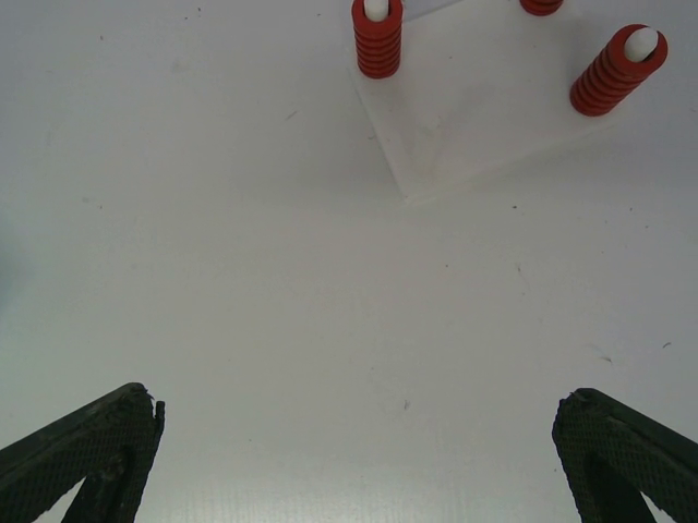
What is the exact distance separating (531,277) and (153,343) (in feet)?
0.860

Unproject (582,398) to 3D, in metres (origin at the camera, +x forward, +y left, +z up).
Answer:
(0.084, -0.046, -0.027)

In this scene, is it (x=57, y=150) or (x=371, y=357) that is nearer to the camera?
(x=371, y=357)

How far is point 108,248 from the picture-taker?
308 millimetres

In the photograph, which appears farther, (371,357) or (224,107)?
(224,107)

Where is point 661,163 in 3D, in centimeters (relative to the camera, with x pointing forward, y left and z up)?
(28.7, -21.1, 6.8)

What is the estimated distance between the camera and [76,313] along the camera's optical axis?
0.302 metres

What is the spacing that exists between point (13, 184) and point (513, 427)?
399mm

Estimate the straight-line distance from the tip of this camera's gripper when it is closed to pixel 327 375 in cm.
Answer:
19.3

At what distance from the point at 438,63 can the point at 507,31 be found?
54 millimetres

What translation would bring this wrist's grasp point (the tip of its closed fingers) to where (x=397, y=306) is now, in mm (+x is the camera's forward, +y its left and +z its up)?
(191, -31, 4)

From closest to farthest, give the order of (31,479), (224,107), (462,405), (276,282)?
(31,479)
(462,405)
(276,282)
(224,107)

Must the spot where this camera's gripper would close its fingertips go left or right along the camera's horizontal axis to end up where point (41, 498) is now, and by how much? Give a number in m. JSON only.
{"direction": "left", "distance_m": 0.046}

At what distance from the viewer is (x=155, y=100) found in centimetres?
32.2

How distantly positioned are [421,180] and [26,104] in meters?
0.311

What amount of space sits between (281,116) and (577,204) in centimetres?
21.7

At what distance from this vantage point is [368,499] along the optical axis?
10.64 inches

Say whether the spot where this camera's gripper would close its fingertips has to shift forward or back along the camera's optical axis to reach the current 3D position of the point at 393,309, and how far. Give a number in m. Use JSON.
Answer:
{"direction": "forward", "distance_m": 0.191}

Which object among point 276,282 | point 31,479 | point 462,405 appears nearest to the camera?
point 31,479

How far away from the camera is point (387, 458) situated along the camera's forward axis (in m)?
0.273

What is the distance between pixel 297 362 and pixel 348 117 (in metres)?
0.177

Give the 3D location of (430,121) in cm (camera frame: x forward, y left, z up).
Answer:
(29.0, -5.4, 9.7)

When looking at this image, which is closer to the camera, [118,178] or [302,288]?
[302,288]

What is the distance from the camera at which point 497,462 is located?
26.8 cm

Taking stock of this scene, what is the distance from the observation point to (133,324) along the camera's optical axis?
0.298 m

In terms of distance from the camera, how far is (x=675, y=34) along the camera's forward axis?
0.299 m

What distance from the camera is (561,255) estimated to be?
0.930 feet
